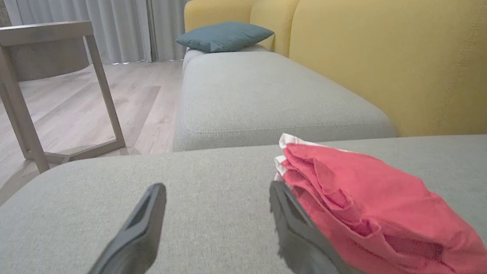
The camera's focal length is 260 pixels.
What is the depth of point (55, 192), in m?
0.373
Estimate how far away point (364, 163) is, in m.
0.281
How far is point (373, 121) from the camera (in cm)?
64.6
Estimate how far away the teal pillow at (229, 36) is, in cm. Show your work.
Real span ~ 64.6 cm
Opposite edges: (175, 40), (272, 34)
Span in pixels = sqrt((272 - 175)**2 + (40 - 34)**2) = 97 px
Depth = focal length * real span / span in pixels = 260 * 64.6 / 97 = 173.2 cm
